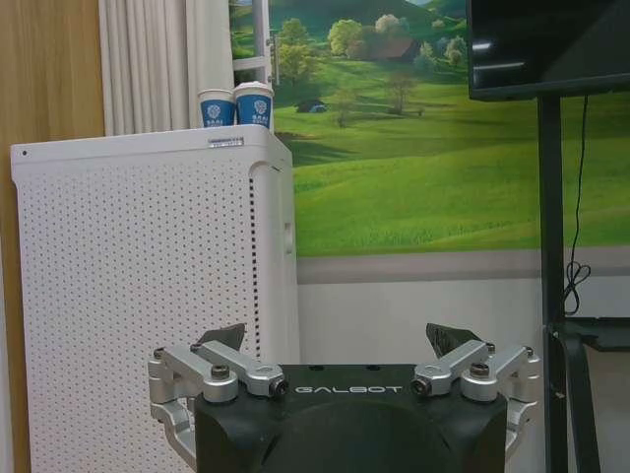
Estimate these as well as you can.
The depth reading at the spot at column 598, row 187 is 106.8 cm.
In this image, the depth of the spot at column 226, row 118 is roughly 87.3 cm.
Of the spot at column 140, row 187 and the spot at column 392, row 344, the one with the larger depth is the spot at column 392, row 344.
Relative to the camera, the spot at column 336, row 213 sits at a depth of 118.8 cm.
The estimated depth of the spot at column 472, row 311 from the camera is 113.5 cm.
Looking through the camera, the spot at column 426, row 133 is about 113.7 cm away.
